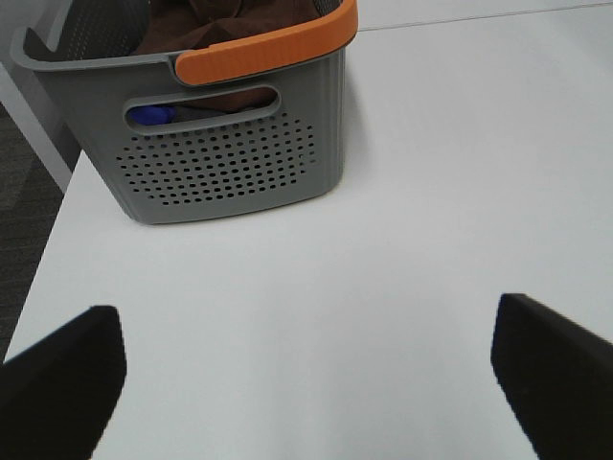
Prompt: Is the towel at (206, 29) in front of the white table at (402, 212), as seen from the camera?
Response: No.

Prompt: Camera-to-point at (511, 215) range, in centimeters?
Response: 45.2 centimeters.

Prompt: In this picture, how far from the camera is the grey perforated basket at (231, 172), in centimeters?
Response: 42.4 centimeters.

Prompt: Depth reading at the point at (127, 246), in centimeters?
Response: 46.6 centimeters.

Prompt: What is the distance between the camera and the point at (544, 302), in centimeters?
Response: 39.0 centimeters.

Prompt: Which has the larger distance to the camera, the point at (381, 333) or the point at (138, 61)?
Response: The point at (381, 333).

